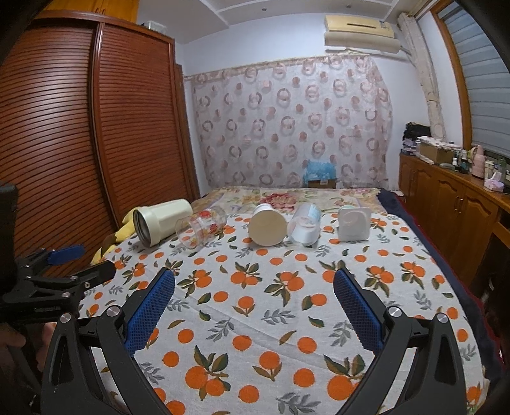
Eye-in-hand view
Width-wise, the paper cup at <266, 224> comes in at 7 cm.
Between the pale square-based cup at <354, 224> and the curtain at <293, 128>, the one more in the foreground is the pale square-based cup.
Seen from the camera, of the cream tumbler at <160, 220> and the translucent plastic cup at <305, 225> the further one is the cream tumbler.
